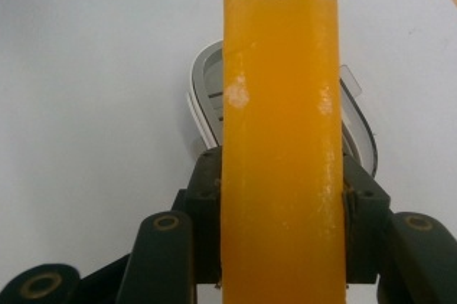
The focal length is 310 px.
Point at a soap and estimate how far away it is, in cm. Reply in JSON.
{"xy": [283, 258], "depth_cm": 7.4}
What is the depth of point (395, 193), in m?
0.227
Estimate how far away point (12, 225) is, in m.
0.207
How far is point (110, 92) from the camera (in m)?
0.233
